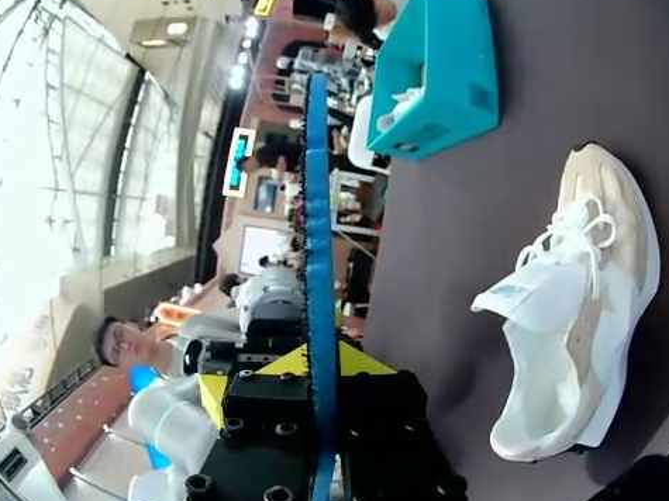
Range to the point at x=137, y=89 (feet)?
Around 14.8 ft.
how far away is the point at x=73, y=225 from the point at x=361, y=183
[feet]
Around 15.1 ft.
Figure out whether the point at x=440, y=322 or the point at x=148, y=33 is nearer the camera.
The point at x=440, y=322.
